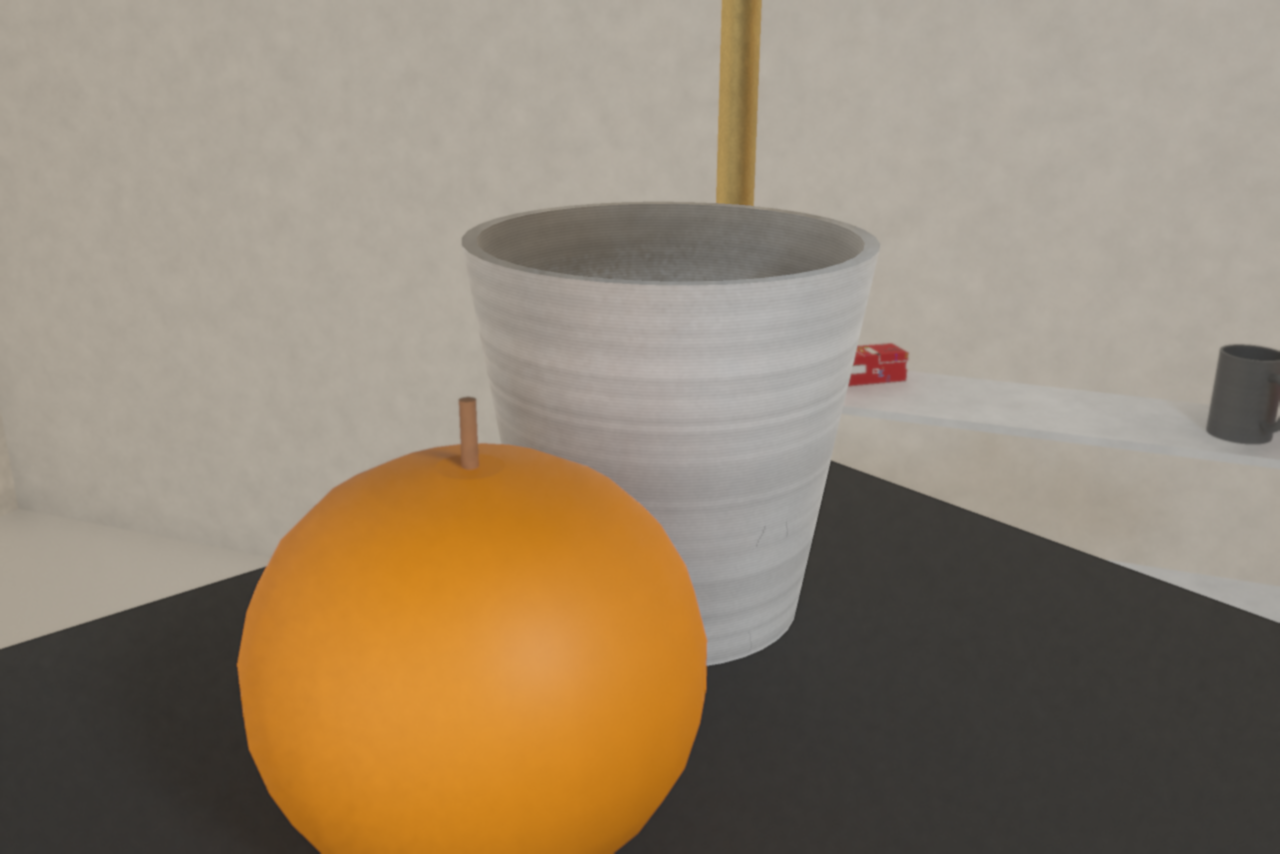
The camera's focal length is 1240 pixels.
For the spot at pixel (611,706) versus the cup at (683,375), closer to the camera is the spot at pixel (611,706).
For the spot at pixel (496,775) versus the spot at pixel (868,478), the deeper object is the spot at pixel (868,478).
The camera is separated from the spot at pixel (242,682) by 17.4 cm.
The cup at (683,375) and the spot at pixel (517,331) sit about 3.2 cm from each other.
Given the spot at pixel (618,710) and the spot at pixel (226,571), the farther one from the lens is the spot at pixel (226,571).
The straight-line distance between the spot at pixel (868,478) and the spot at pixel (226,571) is 310.9 cm.
